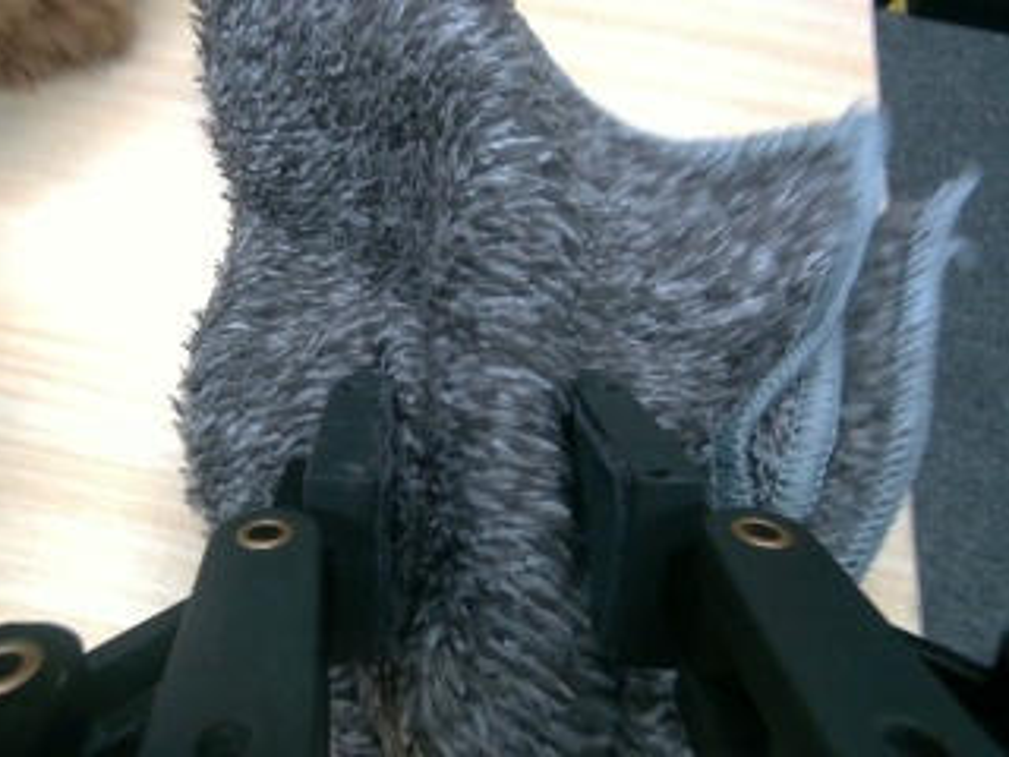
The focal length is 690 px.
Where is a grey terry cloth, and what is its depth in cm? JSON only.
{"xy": [487, 244], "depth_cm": 10.2}
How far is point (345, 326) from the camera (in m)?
0.115
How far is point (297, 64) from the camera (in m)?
0.135
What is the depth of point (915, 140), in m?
0.940
